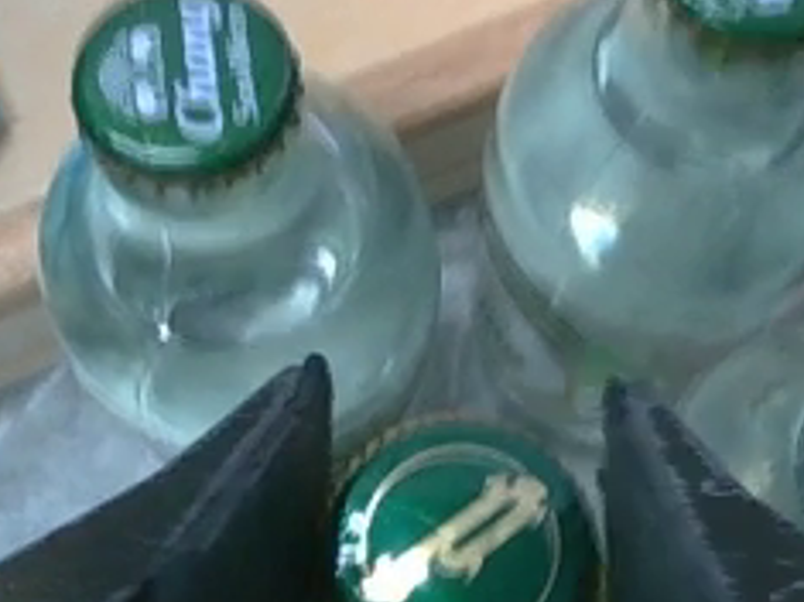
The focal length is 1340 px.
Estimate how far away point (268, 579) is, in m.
0.11
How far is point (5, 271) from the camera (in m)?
0.27
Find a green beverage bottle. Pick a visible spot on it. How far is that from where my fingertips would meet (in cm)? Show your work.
Where the fingertips would meet: pixel (465, 404), depth: about 14.9 cm
Green beverage bottle: pixel (237, 227), depth: about 17.8 cm
Ahead = object depth - fingertip depth = 17.8 - 14.9 = 2.9 cm
Right of the fingertips: about -3.1 cm
Down from the fingertips: about -2.0 cm
Total distance = sqrt(ahead^2 + right^2 + down^2) = sqrt(2.9^2 + (-3.1)^2 + (-2.0)^2) = 4.7 cm
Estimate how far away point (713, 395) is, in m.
0.21
